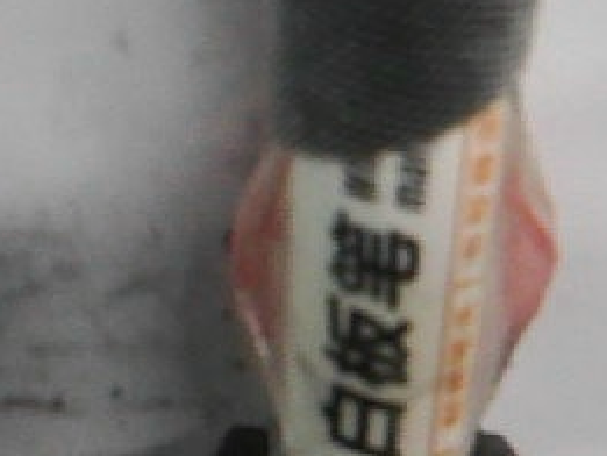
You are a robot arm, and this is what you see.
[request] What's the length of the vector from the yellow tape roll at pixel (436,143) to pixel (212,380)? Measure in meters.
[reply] Not in the image
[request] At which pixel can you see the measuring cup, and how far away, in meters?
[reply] No measuring cup visible
